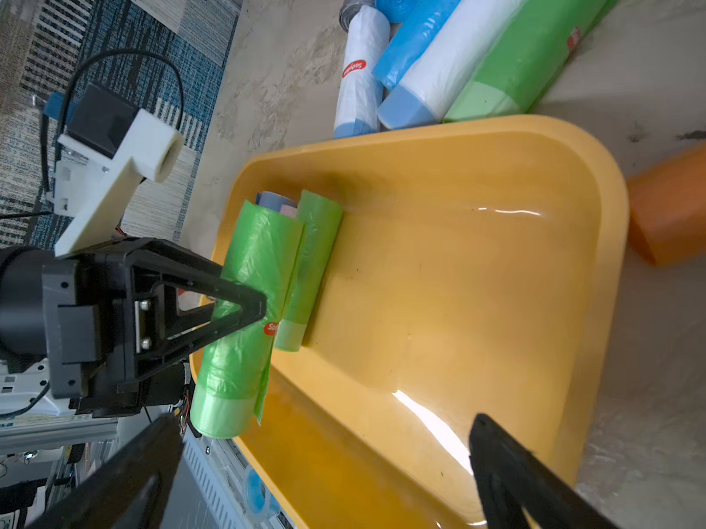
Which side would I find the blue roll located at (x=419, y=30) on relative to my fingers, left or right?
Right
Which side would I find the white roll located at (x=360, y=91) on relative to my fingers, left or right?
Right
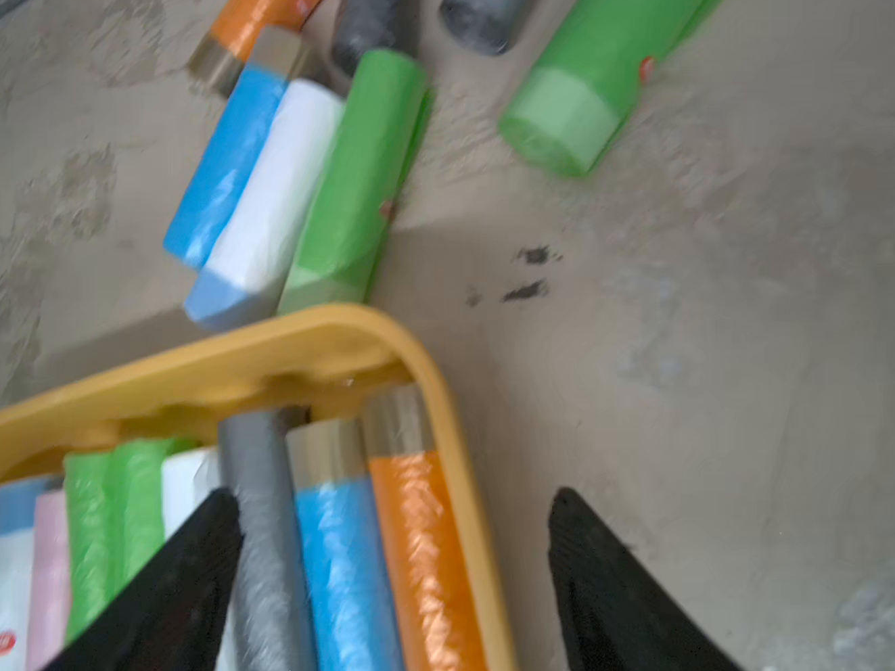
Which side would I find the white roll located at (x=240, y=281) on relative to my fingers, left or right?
Left
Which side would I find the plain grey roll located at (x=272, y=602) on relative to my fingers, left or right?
Left
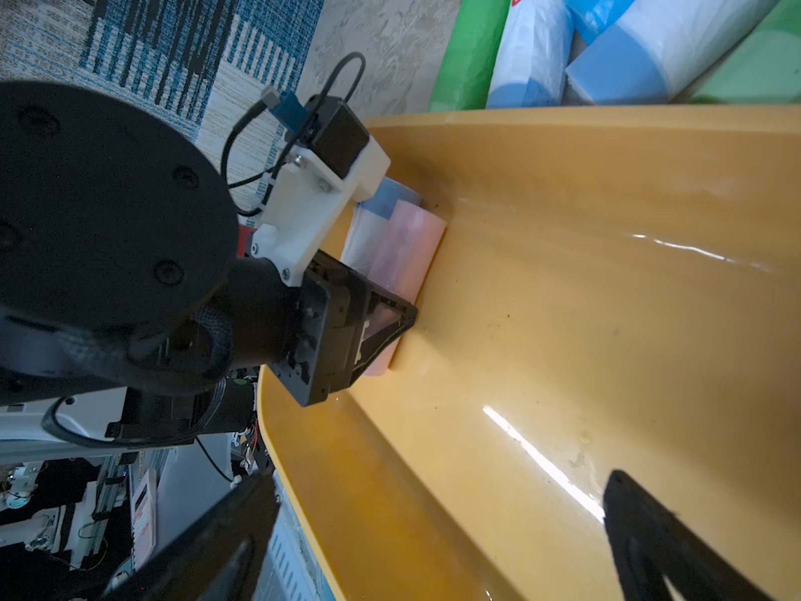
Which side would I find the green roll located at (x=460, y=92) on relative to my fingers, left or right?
Right
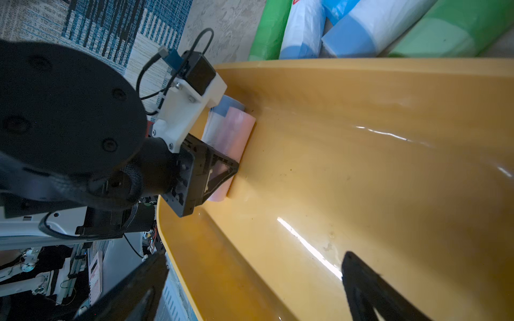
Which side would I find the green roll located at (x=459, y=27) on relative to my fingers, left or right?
Right
